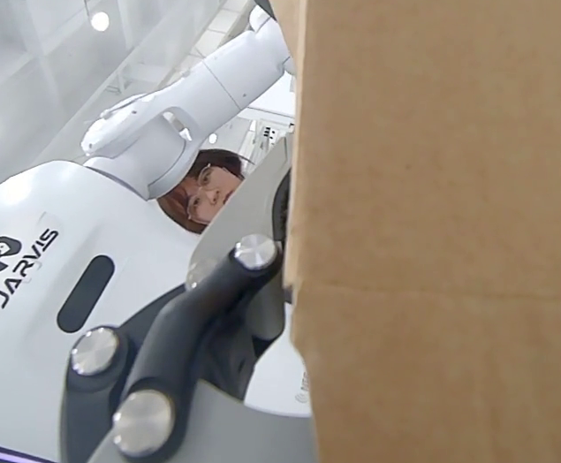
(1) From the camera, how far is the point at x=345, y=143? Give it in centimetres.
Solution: 6.4 centimetres
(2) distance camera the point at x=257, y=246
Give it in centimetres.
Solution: 8.7 centimetres
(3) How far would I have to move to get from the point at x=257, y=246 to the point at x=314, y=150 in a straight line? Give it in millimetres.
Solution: 29 millimetres
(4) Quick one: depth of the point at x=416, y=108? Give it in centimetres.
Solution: 6.5 centimetres
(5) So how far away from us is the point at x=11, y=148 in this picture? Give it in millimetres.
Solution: 4649 millimetres
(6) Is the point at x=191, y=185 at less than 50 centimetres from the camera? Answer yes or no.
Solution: No
